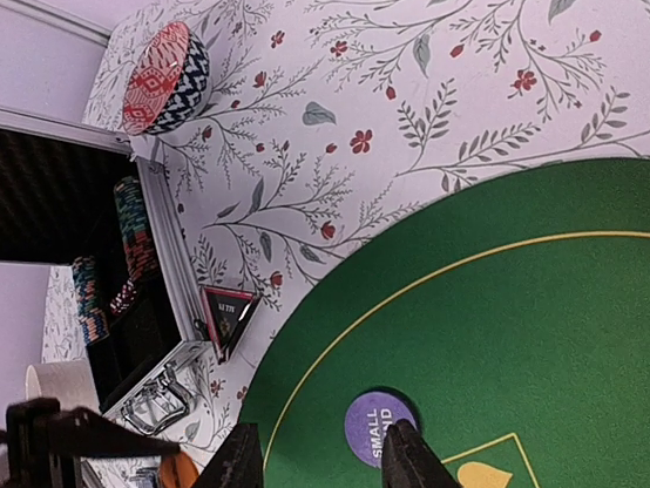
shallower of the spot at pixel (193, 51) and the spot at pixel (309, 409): the spot at pixel (309, 409)
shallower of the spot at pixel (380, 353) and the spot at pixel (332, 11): the spot at pixel (380, 353)
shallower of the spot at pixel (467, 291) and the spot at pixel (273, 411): the spot at pixel (467, 291)
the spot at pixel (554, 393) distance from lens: 160 mm
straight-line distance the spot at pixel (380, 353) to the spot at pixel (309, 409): 66 mm
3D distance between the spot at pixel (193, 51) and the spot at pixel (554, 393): 351 mm
